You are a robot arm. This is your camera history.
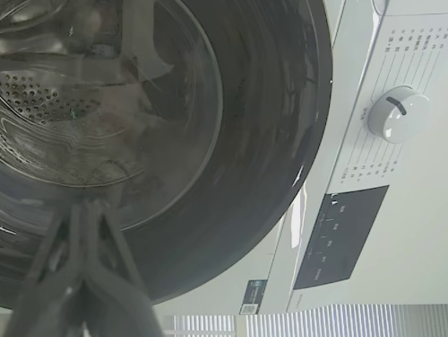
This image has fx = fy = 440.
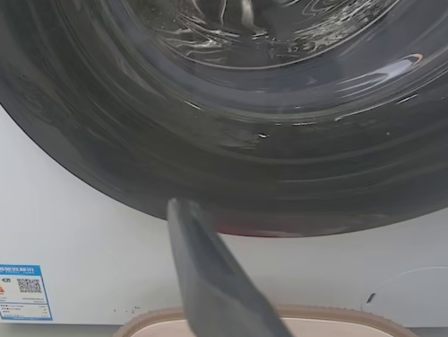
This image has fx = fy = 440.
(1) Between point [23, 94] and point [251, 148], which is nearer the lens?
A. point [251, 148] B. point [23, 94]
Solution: B
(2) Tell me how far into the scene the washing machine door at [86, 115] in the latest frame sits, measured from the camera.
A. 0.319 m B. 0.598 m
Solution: A
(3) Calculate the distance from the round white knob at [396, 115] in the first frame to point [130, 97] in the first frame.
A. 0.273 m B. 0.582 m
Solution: A
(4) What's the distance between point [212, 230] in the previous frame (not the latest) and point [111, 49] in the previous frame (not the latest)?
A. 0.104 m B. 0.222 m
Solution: B
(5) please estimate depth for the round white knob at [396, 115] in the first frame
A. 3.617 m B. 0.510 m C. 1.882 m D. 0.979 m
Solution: B
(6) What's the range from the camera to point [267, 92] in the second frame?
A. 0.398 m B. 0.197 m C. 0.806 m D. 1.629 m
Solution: A
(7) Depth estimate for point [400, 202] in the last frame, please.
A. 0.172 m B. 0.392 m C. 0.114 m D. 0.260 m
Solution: B
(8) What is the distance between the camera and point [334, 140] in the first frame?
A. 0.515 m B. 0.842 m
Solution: A
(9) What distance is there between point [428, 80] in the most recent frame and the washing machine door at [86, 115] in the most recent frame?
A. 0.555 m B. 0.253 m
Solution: B
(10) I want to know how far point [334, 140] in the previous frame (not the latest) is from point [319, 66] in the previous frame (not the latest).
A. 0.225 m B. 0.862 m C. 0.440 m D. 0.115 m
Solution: D
